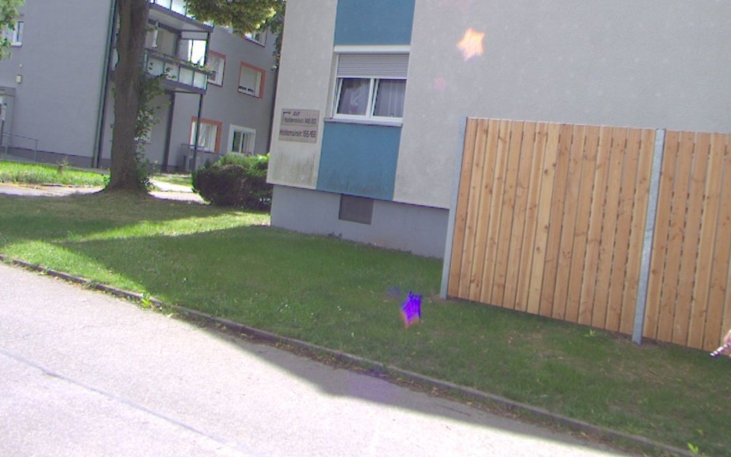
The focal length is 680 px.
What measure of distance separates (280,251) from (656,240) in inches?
218

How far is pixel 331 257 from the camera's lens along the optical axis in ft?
31.9

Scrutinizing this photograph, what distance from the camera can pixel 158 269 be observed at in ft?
25.2

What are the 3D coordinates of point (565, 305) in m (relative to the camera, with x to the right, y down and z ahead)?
(1.98, 0.73, 6.61)

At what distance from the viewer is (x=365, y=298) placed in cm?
732

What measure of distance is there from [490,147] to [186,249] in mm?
4468

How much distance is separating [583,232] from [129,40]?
40.7ft

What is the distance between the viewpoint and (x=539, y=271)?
267 inches

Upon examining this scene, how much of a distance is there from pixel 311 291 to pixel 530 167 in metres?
2.61

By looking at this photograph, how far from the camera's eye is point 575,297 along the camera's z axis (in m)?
6.54

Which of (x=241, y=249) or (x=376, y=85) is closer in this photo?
(x=241, y=249)

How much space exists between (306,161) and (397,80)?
2.40 m

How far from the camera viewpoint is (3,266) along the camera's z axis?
25.0ft

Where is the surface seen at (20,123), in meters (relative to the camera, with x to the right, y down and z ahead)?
(-14.57, -4.31, 29.84)

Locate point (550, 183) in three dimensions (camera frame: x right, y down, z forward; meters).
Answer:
(1.86, -0.44, 6.70)

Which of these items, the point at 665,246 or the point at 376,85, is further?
the point at 376,85

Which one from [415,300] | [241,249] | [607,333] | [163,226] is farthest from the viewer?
[163,226]

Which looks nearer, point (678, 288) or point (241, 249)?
point (678, 288)

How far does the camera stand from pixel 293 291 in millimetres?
7175

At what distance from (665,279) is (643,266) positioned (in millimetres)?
223

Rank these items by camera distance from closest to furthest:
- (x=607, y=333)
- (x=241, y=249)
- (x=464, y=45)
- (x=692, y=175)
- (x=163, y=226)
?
(x=692, y=175)
(x=607, y=333)
(x=241, y=249)
(x=464, y=45)
(x=163, y=226)

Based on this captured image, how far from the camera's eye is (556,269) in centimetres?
668

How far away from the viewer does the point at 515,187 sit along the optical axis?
22.8 feet
